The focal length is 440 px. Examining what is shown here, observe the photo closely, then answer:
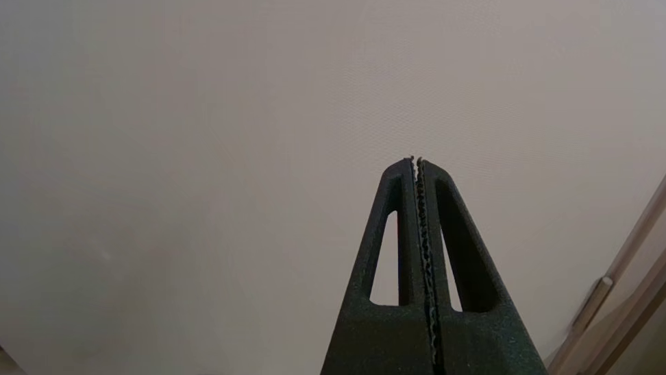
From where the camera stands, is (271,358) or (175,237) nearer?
(175,237)

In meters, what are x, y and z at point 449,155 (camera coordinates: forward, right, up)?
(0.483, 0.129, 0.036)

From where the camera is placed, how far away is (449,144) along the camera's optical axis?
0.473 m

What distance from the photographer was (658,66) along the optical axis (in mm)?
401

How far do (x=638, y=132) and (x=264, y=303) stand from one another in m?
0.540

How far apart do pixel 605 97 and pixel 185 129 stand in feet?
1.429

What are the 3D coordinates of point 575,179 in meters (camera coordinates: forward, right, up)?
(0.494, 0.284, 0.009)

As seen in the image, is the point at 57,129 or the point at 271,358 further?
the point at 271,358

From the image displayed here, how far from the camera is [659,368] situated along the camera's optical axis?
2.340 ft

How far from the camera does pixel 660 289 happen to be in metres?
0.582

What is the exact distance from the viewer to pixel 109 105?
466 mm

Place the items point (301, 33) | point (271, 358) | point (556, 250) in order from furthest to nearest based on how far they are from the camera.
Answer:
point (271, 358) > point (556, 250) > point (301, 33)

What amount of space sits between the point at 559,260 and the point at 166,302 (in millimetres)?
576

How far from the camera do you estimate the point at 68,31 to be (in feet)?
1.378

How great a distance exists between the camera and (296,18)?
1.309ft

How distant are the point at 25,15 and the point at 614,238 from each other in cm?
69.5

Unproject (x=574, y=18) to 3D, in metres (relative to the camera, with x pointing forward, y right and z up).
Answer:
(0.380, 0.217, 0.152)

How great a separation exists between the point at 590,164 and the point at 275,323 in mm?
507

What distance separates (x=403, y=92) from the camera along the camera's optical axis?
0.437 metres

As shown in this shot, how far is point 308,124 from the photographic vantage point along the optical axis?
46.7 centimetres

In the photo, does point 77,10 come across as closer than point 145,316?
Yes

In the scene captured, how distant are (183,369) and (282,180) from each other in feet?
1.660

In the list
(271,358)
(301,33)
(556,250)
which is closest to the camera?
(301,33)
